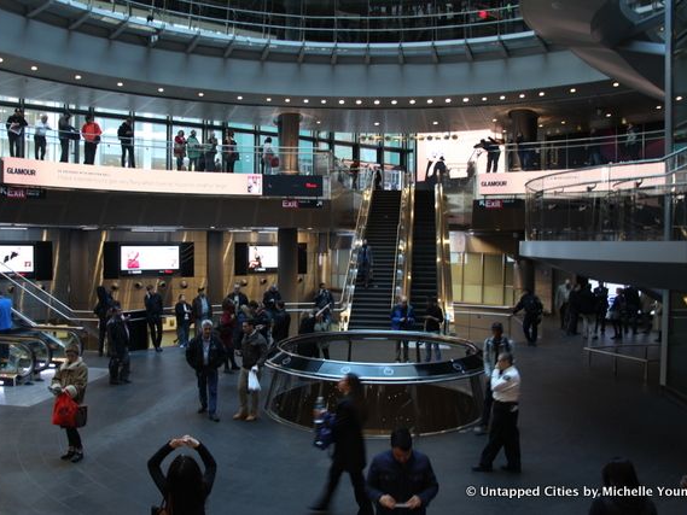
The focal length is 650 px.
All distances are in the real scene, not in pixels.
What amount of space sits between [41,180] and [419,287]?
11.8 meters

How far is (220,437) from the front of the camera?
9.30 m

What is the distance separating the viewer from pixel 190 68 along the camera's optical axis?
2426cm

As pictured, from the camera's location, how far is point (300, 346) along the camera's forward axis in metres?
12.8

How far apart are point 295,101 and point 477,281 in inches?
561

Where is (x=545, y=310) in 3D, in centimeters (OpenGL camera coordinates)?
(957, -252, -3112)

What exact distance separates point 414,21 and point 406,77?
2.89 metres

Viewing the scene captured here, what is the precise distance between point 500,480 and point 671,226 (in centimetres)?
445

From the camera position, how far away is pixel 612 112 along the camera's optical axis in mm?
28523

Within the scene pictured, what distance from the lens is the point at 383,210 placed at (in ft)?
79.3

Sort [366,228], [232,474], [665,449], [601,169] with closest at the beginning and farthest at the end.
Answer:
[232,474] < [665,449] < [601,169] < [366,228]

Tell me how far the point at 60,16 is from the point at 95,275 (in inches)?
429

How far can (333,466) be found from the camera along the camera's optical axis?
21.1 feet

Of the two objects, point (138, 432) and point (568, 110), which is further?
point (568, 110)

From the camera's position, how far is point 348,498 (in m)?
7.12

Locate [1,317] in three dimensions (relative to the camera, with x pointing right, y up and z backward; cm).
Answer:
(-728, -129, -1371)

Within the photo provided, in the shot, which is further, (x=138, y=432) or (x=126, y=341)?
(x=126, y=341)

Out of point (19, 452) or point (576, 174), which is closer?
point (19, 452)

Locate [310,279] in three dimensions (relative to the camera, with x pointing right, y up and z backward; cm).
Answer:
(-175, -116, -3481)

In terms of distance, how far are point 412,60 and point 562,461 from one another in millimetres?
20021

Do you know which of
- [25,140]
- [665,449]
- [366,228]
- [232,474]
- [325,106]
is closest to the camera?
[232,474]

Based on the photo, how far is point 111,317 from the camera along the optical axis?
12.6 meters

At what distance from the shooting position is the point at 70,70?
21.4 meters
